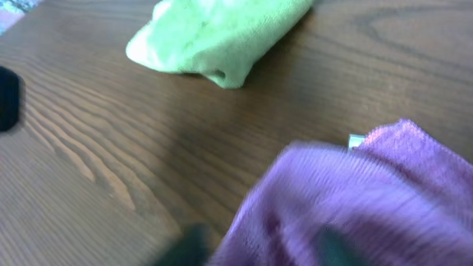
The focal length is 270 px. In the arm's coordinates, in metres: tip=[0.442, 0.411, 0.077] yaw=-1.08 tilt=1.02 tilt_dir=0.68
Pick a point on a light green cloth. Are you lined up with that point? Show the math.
Light green cloth: pixel (207, 37)
Spot straight below the gripper: (288, 265)
Offset right in the image ≈ -0.064 m
Offset up in the image ≈ 0.198 m
Image right, in the arm's axes = (cos(yaw), sin(yaw)) = (cos(-1.08), sin(-1.08)) = (0.471, -0.882)
Image up, in the arm's axes = (-sin(yaw), cos(yaw)) = (0.882, 0.471)
Move = offset right × image right + offset up × image up = -0.064 × (0.471, -0.882) + 0.198 × (0.882, 0.471) = (0.144, 0.150) m
Goal = tip + move = (0.442, 0.411) + (0.144, 0.150) = (0.586, 0.561) m
Distance to move = √(0.144² + 0.150²) = 0.208 m
Lined up (within 0.02 m)? 0.208 ≥ 0.02, so no
